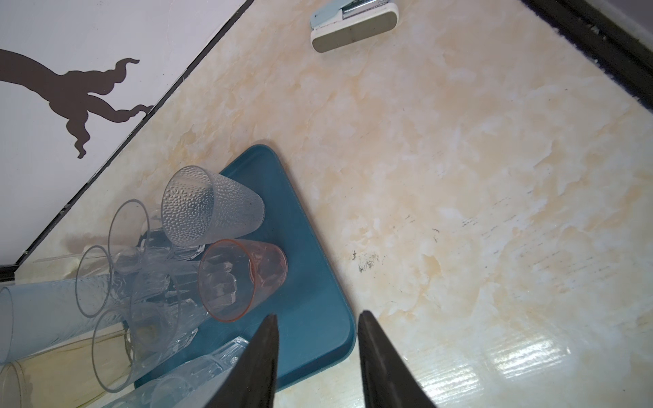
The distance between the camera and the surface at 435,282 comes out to 23.1 centimeters.
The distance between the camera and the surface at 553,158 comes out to 20.6 centimeters.
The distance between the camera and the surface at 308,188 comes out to 29.8 centimeters.
